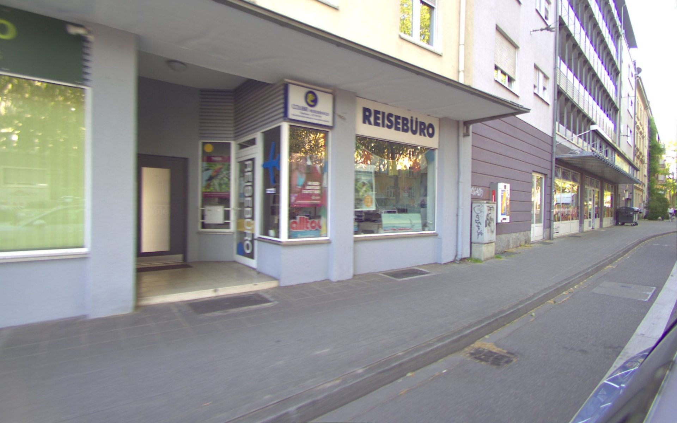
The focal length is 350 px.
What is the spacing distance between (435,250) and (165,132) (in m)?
6.06

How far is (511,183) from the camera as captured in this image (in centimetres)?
947

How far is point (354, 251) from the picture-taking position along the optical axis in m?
6.35

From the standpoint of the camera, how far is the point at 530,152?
11684 millimetres

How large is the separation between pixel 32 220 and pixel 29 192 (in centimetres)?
31

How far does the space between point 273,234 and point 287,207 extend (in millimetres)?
763

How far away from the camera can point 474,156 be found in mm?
8581

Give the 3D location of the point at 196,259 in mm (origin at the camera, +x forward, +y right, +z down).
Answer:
(7130, -2801, 1030)

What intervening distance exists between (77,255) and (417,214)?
603 cm

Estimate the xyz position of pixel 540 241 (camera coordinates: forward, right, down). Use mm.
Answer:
(12179, 7177, 1139)

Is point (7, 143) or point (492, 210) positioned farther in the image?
point (492, 210)

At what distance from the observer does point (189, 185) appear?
7075 millimetres

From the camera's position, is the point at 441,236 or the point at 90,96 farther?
the point at 441,236

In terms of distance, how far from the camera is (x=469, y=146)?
26.9ft

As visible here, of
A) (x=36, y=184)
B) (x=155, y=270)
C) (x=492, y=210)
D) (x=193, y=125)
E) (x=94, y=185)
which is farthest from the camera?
(x=492, y=210)

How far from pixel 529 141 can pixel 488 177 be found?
3.49 meters

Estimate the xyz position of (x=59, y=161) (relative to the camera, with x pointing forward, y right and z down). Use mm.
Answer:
(4292, -3367, -541)

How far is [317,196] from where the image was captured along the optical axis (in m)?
5.91

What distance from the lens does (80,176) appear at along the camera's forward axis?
4.27 m

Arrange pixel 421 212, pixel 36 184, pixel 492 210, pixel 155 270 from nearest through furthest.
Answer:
pixel 36 184, pixel 155 270, pixel 421 212, pixel 492 210

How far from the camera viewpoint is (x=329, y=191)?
602 cm

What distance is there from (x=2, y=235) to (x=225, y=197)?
148 inches

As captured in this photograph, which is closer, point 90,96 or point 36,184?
point 90,96
